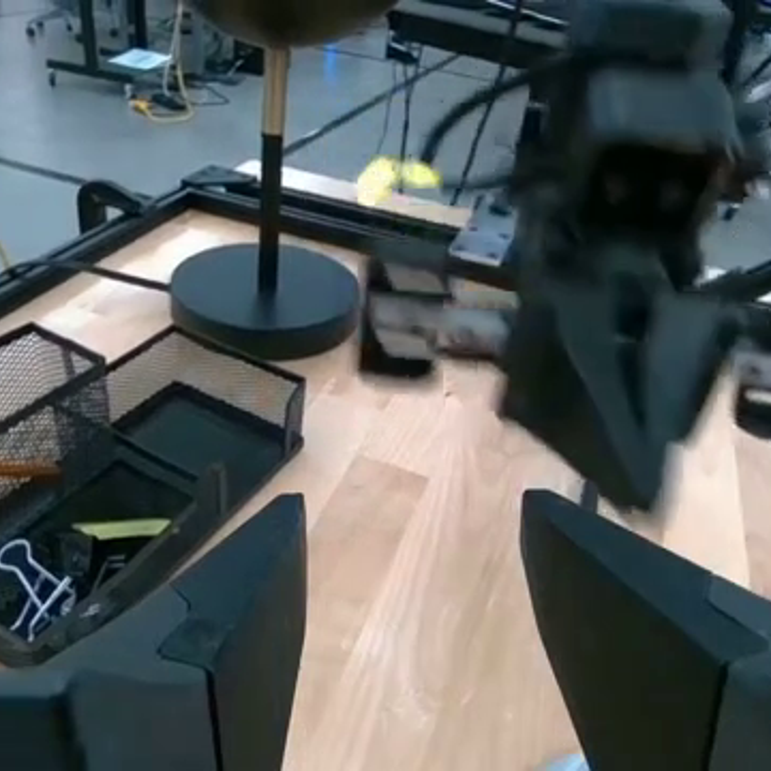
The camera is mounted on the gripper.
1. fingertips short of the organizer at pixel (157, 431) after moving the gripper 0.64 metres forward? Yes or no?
no
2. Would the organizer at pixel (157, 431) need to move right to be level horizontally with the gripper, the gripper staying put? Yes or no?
yes
